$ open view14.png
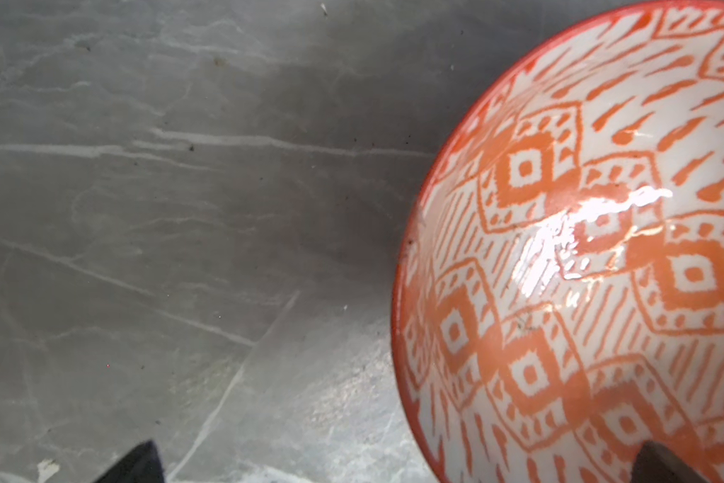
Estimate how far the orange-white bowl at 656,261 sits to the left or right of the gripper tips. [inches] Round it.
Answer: right 3 inches
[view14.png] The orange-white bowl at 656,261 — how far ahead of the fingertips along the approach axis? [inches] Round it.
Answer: 2 inches
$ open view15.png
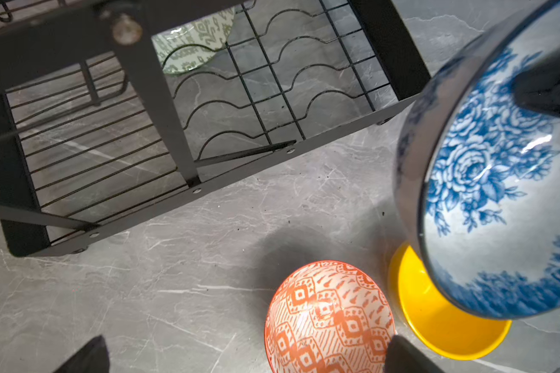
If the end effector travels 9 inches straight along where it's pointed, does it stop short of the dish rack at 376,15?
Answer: yes
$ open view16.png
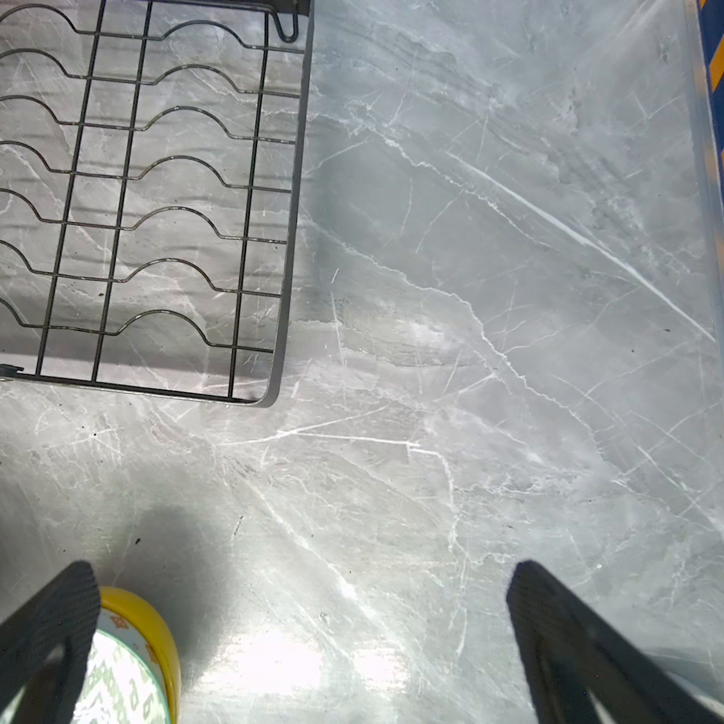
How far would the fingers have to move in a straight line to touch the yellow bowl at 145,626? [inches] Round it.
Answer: 7 inches
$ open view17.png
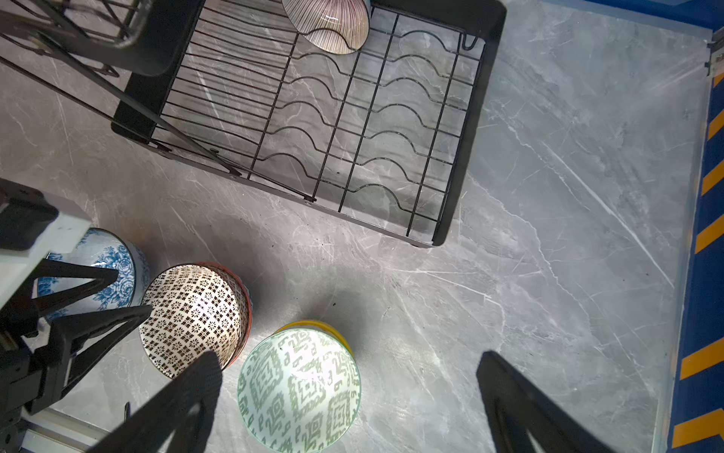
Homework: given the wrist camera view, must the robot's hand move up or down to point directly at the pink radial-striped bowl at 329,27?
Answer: up
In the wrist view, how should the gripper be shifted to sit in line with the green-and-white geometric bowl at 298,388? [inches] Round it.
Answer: left 2 inches, down 8 inches
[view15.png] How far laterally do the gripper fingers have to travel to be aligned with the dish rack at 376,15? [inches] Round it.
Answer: right 6 inches
